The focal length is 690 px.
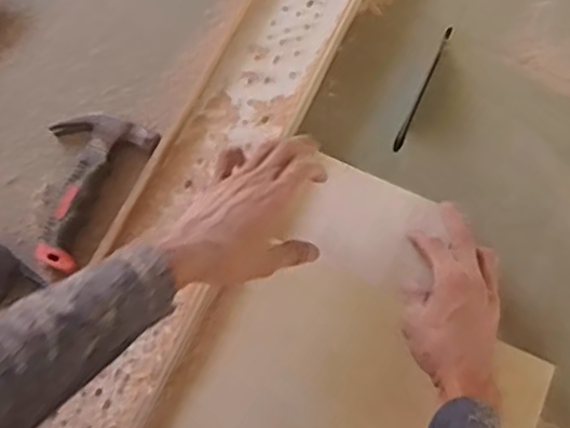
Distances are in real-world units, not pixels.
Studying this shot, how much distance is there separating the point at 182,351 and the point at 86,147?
0.22 m

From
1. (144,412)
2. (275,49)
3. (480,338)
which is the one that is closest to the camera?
(480,338)

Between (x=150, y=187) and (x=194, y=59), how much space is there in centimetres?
15.0

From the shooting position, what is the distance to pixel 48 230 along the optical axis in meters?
0.67

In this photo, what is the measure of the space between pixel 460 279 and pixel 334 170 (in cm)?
16.6

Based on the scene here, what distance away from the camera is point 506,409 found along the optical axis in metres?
0.63

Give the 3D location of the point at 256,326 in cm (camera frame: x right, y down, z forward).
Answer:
(-2.6, 10.4, 66.8)

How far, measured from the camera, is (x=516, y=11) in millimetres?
729

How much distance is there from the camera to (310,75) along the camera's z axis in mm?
707

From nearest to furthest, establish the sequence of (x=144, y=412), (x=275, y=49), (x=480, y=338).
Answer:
(x=480, y=338), (x=144, y=412), (x=275, y=49)

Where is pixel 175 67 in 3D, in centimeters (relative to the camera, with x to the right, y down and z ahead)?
(-11.5, -15.6, 72.9)

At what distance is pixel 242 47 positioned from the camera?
0.71 m

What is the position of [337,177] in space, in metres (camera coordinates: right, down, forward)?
(0.052, -0.037, 0.678)

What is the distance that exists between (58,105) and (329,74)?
283 millimetres

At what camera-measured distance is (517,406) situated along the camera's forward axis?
0.63 meters

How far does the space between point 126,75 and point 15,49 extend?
124 millimetres

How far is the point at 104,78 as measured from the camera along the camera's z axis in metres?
0.73

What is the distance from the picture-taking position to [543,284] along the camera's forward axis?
0.67 m

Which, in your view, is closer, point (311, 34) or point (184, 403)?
point (184, 403)

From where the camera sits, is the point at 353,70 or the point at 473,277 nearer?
the point at 473,277

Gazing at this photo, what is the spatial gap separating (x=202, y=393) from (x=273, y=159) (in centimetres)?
22.0

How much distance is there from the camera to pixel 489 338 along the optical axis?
0.58 meters
